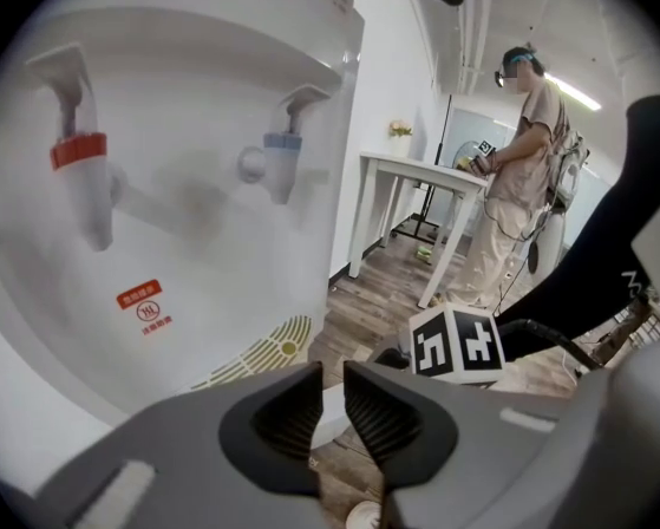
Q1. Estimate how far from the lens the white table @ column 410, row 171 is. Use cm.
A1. 76.0 cm

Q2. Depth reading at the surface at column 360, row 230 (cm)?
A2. 105.2 cm

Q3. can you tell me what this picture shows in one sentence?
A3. a gripper is in front of a white water dispenser with a red and a blue tap, while a person wearing a headband and backpack stands at a white table in the background.

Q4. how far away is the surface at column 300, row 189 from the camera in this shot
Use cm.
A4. 16.7 cm

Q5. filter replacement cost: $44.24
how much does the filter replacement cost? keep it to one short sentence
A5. it costs $44.24.

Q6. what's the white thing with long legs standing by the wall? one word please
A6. table

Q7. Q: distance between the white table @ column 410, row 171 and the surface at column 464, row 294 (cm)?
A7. 72.7 cm

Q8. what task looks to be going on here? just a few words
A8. maybe using a water dispenser

